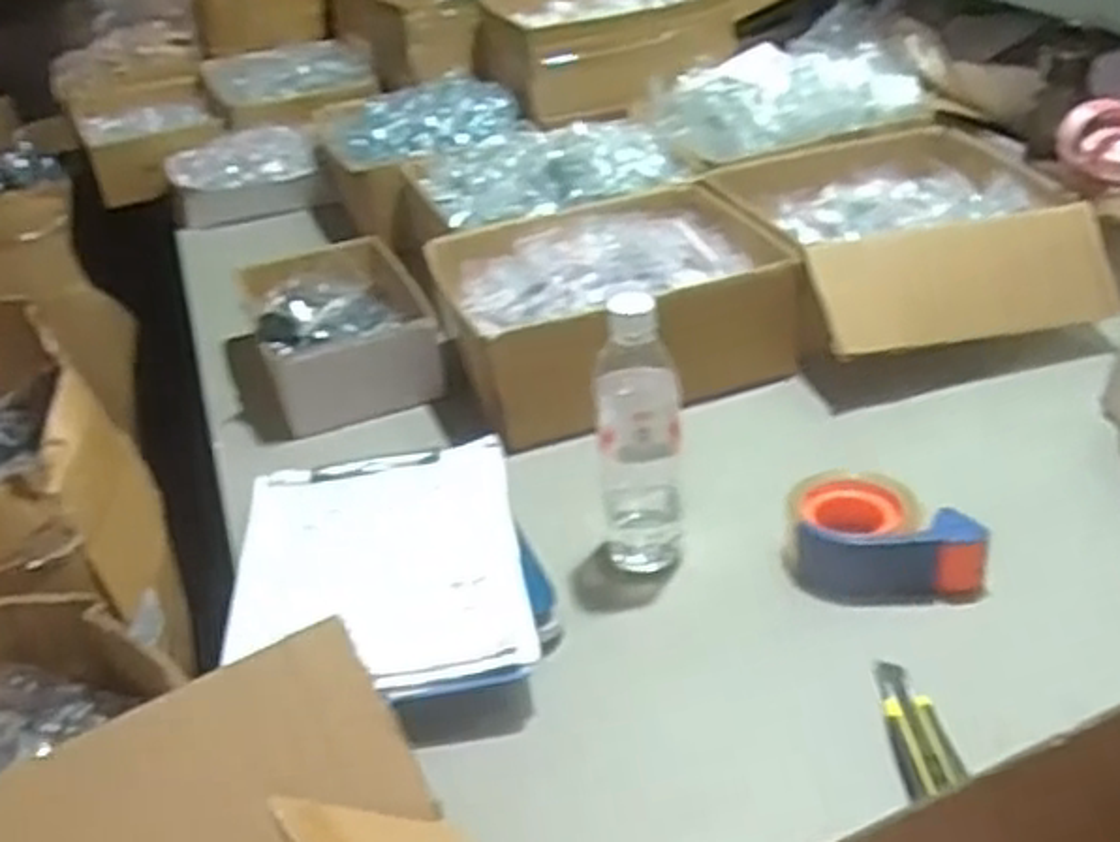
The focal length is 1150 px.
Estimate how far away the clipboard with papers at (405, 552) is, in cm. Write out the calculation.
Edges: (234, 582), (550, 582)
True size ≈ 24.9 cm
Apparent size = 550 − 234 = 316 px
Distance from the camera = focal length × true size ÷ apparent size = 1150 × 24.9 ÷ 316 = 90.6 cm
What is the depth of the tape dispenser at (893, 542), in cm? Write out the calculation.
Edges: (789, 536), (990, 541)
True size ≈ 15.7 cm
Apparent size = √((990 − 789)² + (541 − 536)²) = 201 px
Distance from the camera = focal length × true size ÷ apparent size = 1150 × 15.7 ÷ 201 = 89.8 cm
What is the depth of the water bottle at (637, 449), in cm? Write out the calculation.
Edges: (628, 290), (650, 574)
True size ≈ 22.3 cm
Apparent size = √((650 − 628)² + (574 − 290)²) = 285 px
Distance from the camera = focal length × true size ÷ apparent size = 1150 × 22.3 ÷ 285 = 90.0 cm
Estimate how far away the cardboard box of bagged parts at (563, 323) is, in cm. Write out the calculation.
Edges: (459, 357), (799, 263)
True size ≈ 37.0 cm
Apparent size = √((799 − 459)² + (357 − 263)²) = 353 px
Distance from the camera = focal length × true size ÷ apparent size = 1150 × 37.0 ÷ 353 = 120.5 cm
